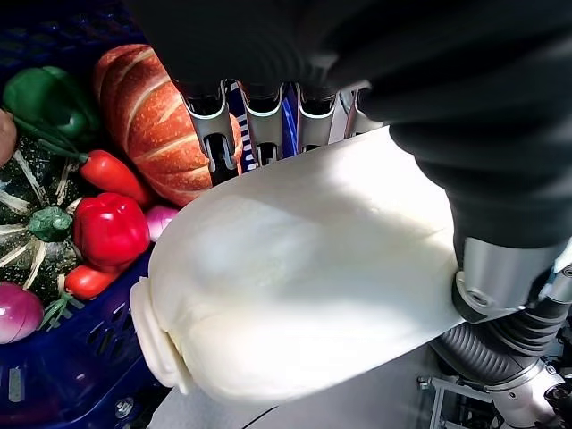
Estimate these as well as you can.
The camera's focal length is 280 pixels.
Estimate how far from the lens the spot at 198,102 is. 10.9 cm
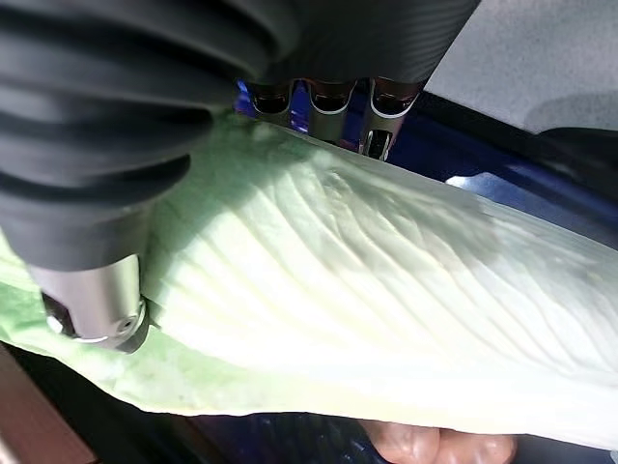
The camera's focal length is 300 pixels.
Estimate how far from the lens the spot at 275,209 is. 8.9 cm
